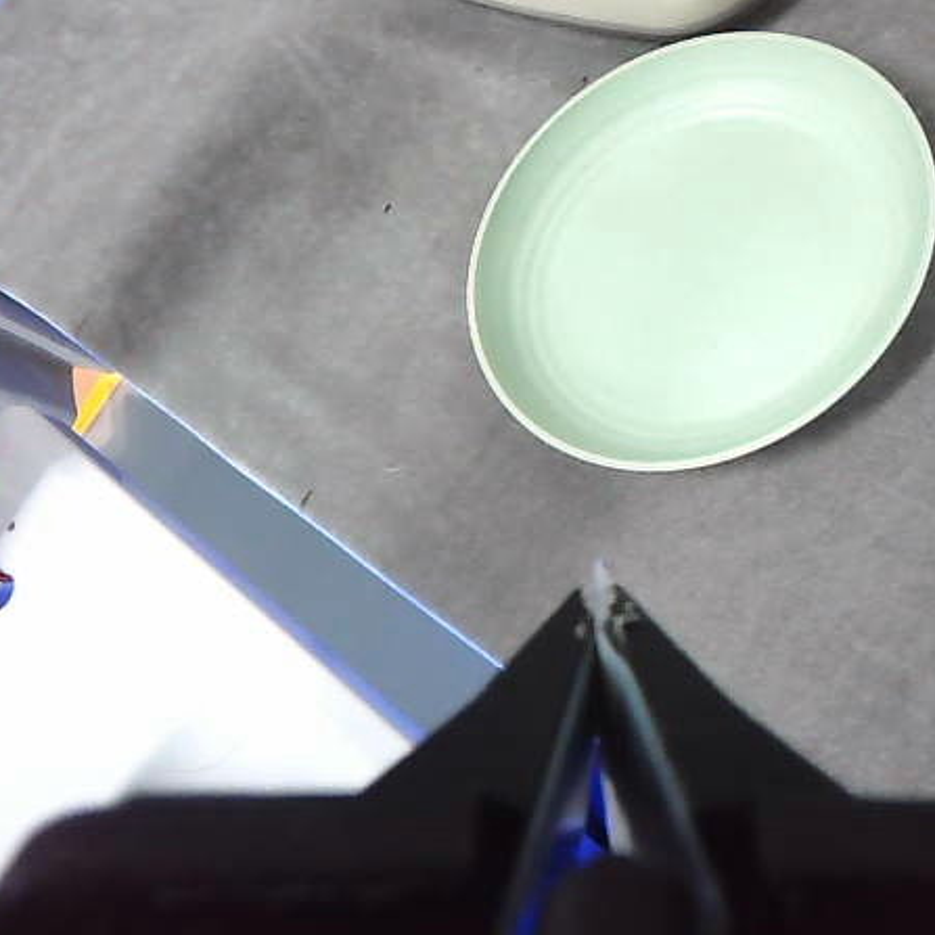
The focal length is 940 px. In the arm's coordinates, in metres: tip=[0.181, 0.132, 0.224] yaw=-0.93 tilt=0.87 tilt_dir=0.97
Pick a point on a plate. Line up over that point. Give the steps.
Plate: pixel (710, 245)
Spot straight below the gripper: (824, 767)
Gap right in the image ≈ -0.027 m
Gap up in the image ≈ 0.207 m
Image right, in the arm's axes = (cos(yaw), sin(yaw)) = (cos(-0.93), sin(-0.93)) = (0.598, -0.802)
Image up, in the arm's axes = (-sin(yaw), cos(yaw)) = (0.802, 0.598)
Move = gap right × image right + gap up × image up = -0.027 × (0.598, -0.802) + 0.207 × (0.802, 0.598) = (0.150, 0.145) m
New position = tip + move = (0.181, 0.132) + (0.150, 0.145) = (0.331, 0.277) m
Length of the move = √(0.150² + 0.145²) = 0.209 m
Already lined up (within 0.02 m)? 0.209 ≥ 0.02, so no
